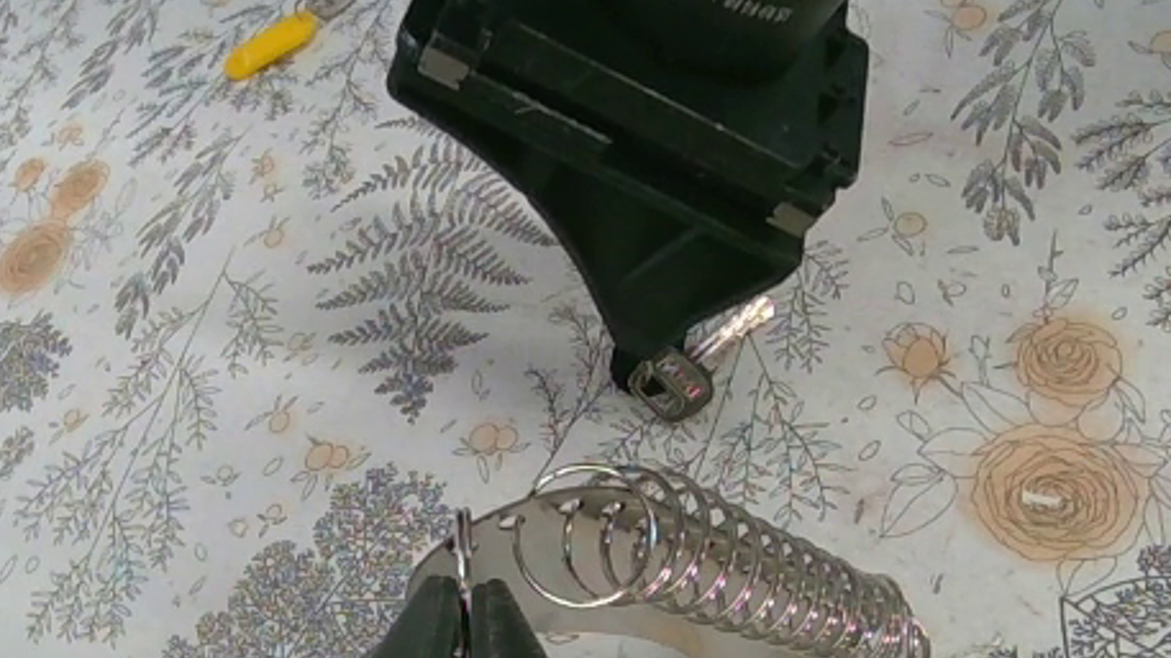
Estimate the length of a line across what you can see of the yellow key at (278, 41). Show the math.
Real size ≈ 4.9 cm
Endpoints: (226, 72), (319, 19)
Size in the image = √((319 − 226)² + (72 − 19)²) = 107 px
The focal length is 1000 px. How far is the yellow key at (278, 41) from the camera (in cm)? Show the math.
Distance = focal length × real size ÷ size in the image = 1000 × 4.9 ÷ 107 = 45.8 cm
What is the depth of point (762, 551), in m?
0.18
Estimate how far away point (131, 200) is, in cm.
43.7
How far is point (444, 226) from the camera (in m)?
0.37
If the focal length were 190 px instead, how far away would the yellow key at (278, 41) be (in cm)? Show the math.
Distance = focal length × real size ÷ size in the image = 190 × 4.9 ÷ 107 = 8.7 cm
